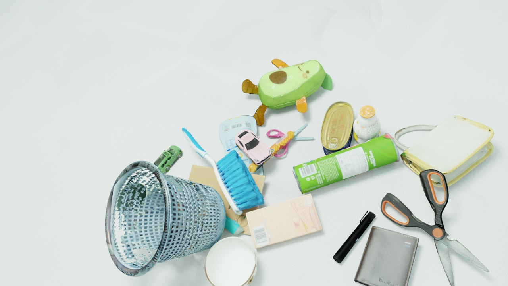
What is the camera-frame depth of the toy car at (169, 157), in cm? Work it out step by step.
Edges: (178, 147), (158, 169)
Physical size across the view ≈ 8.3 cm
Size in pixels = sqrt((178 - 158)^2 + (169 - 147)^2) = 30 px
Focal length ≈ 360 px
Distance from the camera = focal length * physical size / size in pixels = 360 * 8.3 / 30 = 99.6 cm
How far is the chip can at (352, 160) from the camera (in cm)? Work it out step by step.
Edges: (296, 180), (396, 146)
Physical size across the view ≈ 24.5 cm
Size in pixels = sqrt((396 - 296)^2 + (180 - 146)^2) = 106 px
Distance from the camera = focal length * physical size / size in pixels = 360 * 24.5 / 106 = 83.2 cm
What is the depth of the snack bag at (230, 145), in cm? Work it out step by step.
Edges: (245, 115), (253, 173)
Physical size across the view ≈ 15.8 cm
Size in pixels = sqrt((253 - 245)^2 + (173 - 115)^2) = 59 px
Distance from the camera = focal length * physical size / size in pixels = 360 * 15.8 / 59 = 96.4 cm
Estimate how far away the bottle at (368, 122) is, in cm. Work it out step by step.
Edges: (366, 105), (366, 141)
Physical size across the view ≈ 8.6 cm
Size in pixels = 141 - 105 = 36 px
Distance from the camera = focal length * physical size / size in pixels = 360 * 8.6 / 36 = 86.0 cm
